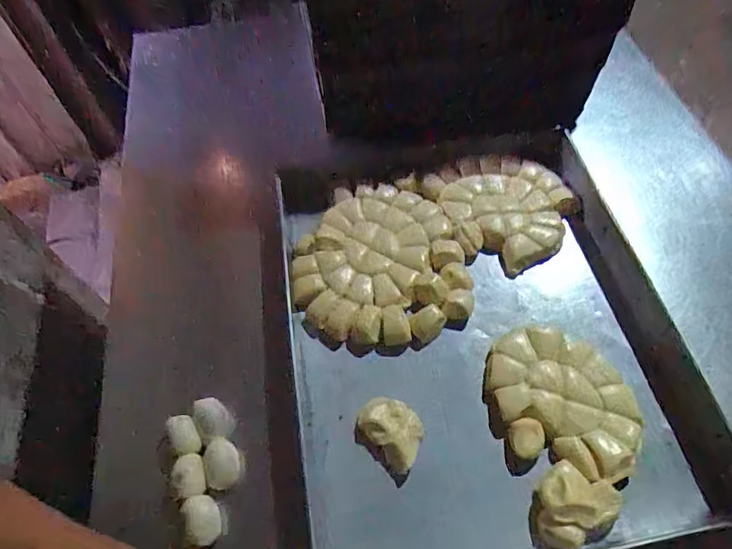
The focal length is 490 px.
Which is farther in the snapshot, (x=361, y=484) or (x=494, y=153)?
(x=494, y=153)

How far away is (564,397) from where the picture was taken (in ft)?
1.693

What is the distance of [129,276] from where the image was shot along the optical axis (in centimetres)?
58.2

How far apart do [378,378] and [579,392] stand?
217 mm

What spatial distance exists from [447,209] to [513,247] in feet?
0.329

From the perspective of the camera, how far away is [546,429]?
50.4cm

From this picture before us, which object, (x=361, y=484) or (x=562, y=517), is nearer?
(x=562, y=517)

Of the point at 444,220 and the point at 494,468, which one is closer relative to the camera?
the point at 494,468

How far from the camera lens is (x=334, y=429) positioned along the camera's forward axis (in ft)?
1.733

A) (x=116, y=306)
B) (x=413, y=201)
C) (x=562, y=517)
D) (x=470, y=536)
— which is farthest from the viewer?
(x=413, y=201)

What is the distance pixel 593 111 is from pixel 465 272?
1.203 ft

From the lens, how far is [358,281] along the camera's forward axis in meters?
0.606

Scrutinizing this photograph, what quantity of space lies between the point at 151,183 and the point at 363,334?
0.279 meters

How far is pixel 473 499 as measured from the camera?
509mm

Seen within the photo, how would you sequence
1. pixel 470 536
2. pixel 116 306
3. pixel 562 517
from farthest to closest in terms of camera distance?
pixel 116 306, pixel 470 536, pixel 562 517

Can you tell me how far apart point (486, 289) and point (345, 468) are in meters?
0.269

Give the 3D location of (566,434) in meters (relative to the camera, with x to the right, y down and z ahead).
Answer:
(0.206, 0.165, 0.498)

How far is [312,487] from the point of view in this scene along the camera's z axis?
53.3 cm

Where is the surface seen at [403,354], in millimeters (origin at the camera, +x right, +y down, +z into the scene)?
(43, 92, 565)

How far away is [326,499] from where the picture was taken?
0.532 m

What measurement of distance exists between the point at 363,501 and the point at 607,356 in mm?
314

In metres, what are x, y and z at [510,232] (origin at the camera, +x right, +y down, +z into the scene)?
(0.189, -0.055, 0.635)

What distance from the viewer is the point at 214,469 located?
0.501m
